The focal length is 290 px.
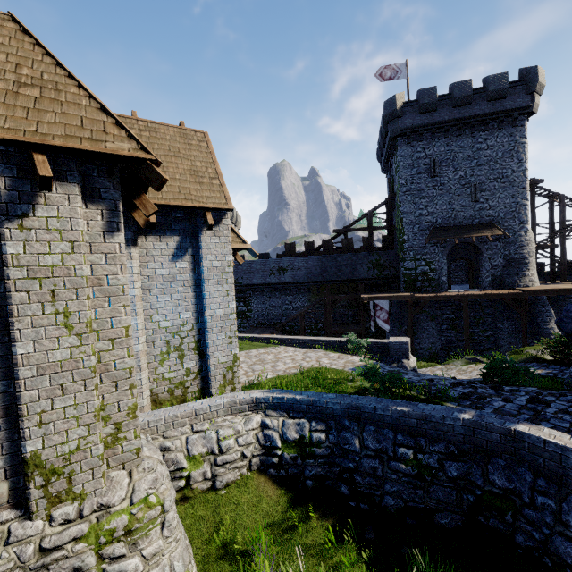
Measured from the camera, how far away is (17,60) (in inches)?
192

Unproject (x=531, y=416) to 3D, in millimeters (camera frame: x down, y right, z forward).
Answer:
(3189, 5975, 6965)

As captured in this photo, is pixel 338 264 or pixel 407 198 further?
pixel 338 264

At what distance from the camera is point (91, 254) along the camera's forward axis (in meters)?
4.85

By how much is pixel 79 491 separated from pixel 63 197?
4.72 meters

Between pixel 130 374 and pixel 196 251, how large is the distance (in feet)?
14.4

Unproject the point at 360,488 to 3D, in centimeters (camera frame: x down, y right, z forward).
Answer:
(458, 169, 647)

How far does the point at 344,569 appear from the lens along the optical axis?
550 centimetres

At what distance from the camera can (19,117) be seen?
4.25m

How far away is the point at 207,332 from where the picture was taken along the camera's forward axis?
868cm

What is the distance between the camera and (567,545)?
456 centimetres

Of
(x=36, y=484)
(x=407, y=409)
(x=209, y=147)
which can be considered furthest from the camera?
(x=209, y=147)

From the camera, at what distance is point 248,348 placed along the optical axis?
50.4 feet

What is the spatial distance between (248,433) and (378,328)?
24225 millimetres

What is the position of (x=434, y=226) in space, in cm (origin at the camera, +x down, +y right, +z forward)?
(-520, 1301, 2500)

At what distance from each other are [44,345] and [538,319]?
98.6 feet

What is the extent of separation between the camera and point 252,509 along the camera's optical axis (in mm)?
6504

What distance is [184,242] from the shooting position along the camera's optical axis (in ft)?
27.9

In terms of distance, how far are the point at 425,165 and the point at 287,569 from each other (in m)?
27.9

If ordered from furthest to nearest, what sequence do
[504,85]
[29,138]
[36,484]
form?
1. [504,85]
2. [36,484]
3. [29,138]

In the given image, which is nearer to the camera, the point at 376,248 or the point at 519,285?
the point at 519,285

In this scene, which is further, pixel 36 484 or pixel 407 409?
pixel 407 409

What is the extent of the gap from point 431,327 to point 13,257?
26801 mm
